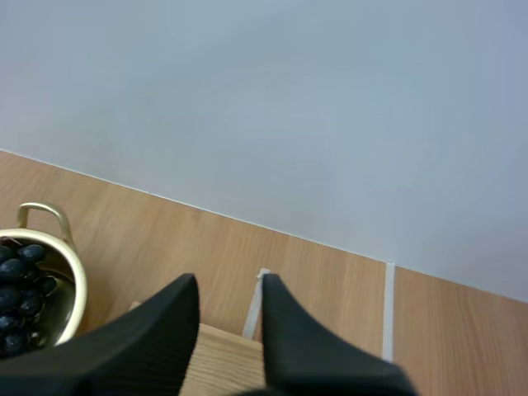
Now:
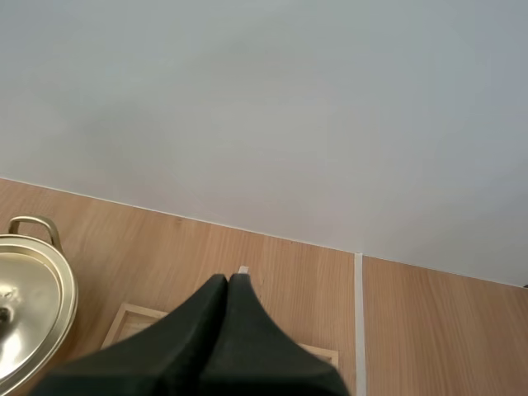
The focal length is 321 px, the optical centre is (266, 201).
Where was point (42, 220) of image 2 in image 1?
[52, 208]
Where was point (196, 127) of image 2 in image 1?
[225, 116]
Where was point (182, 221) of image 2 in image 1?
[201, 214]
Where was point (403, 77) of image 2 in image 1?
[483, 72]
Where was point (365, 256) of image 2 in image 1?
[397, 267]
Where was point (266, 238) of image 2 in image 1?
[290, 239]
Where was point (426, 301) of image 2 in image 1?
[463, 322]
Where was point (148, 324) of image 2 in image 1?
hidden
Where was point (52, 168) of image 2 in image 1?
[68, 149]
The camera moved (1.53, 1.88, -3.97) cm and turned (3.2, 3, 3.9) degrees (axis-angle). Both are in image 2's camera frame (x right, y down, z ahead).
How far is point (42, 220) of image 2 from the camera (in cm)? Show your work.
Same point in image 1: (52, 208)
Lens distortion: small
With the camera's turn undone = (52, 208) rotated by (-3.2, -3, -3.9) degrees = (28, 242)
Disparity in y = 242 − 220 = 22 px
Pixels from centre = 242 − 201 = 41 px
Depth = (focal length × move down − pixels from centre × move ahead) ÷ disparity = (321 × 1.88 − 41 × (-3.97)) ÷ 22 = (603.48 − (-162.77)) ÷ 22 = 766.25 ÷ 22 = 34.8 cm
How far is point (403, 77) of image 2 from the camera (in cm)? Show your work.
Same point in image 1: (483, 72)
Lens distortion: small
With the camera's turn undone = (483, 72) rotated by (-3.2, -3, -3.9) degrees = (447, 83)
Disparity in x = 447 − 403 = 44 px
Pixels from centre = 447 − 266 = 181 px
Depth = (focal length × move right − pixels from centre × move ahead) ÷ disparity = (321 × 1.53 − 181 × (-3.97)) ÷ 44 = (491.13 − (-718.57)) ÷ 44 = 1209.7 ÷ 44 = 27.5 cm
